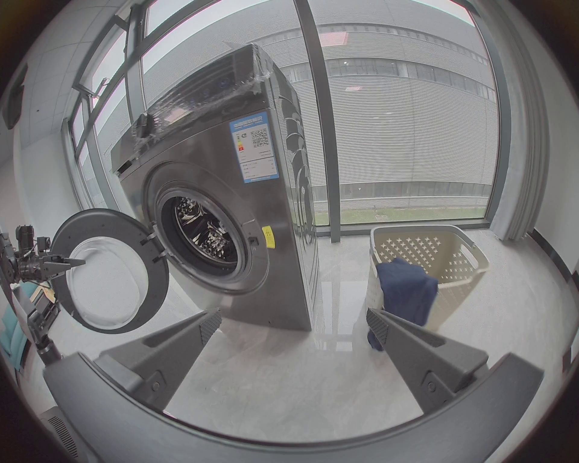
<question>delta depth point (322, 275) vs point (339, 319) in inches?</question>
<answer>Approximately 9.1 inches.</answer>
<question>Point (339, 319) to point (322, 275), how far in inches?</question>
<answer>Approximately 10.5 inches.</answer>
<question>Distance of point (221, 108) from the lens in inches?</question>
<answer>Approximately 8.1 inches.</answer>
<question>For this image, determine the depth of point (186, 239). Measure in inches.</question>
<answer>Approximately 20.6 inches.</answer>
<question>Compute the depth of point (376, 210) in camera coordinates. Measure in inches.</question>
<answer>Approximately 40.2 inches.</answer>
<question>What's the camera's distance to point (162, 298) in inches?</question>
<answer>Approximately 18.3 inches.</answer>
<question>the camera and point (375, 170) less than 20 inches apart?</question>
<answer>Nope.</answer>
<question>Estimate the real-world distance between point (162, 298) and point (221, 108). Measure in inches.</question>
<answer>Approximately 25.6 inches.</answer>
